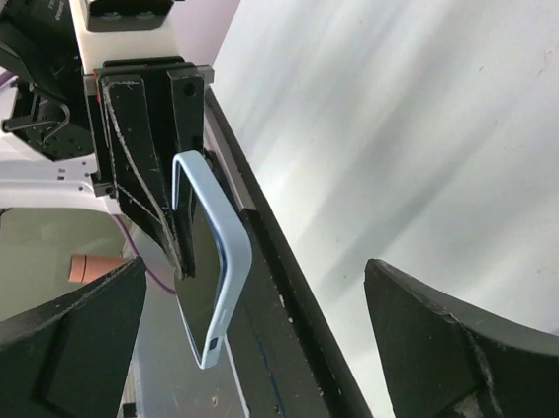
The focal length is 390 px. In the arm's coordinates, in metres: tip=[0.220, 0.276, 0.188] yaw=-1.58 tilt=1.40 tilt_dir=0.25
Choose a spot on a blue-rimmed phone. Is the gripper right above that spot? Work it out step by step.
Blue-rimmed phone: at (222, 222)
Spot straight below the gripper: (490, 302)
Offset right in the picture ≈ -0.020 m
Offset up in the picture ≈ 0.023 m
Picture right, in the arm's axes = (cos(yaw), sin(yaw)) = (cos(-1.58), sin(-1.58)) = (-0.009, -1.000)
Picture up, in the arm's axes = (-sin(yaw), cos(yaw)) = (1.000, -0.009)
Move = offset right × picture right + offset up × picture up = -0.020 × (-0.009, -1.000) + 0.023 × (1.000, -0.009) = (0.023, 0.020) m
New position = tip + move = (0.220, 0.276) + (0.023, 0.020) = (0.243, 0.296) m
Length of the move = √(0.023² + 0.020²) = 0.030 m
Lined up (within 0.02 m)? 0.030 ≥ 0.02, so no
